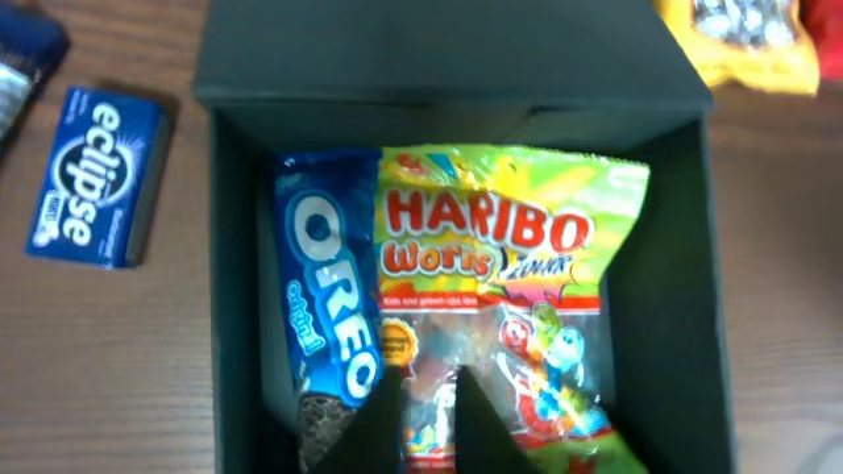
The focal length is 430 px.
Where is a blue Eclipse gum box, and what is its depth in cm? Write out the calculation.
Pixel: (98, 178)
Opposite edges: (81, 262), (123, 93)
Apparent size = sqrt((123 - 81)^2 + (262 - 93)^2) = 174 px
Real size ≈ 7.7 cm
Distance = focal length * real size / apparent size = 430 * 7.7 / 174 = 19.0 cm
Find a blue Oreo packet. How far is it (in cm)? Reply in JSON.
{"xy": [323, 344], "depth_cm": 17.4}
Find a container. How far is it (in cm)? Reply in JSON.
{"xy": [672, 263], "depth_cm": 19.6}
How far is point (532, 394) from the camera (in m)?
0.215
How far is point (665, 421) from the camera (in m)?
0.202
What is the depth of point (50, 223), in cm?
17.9
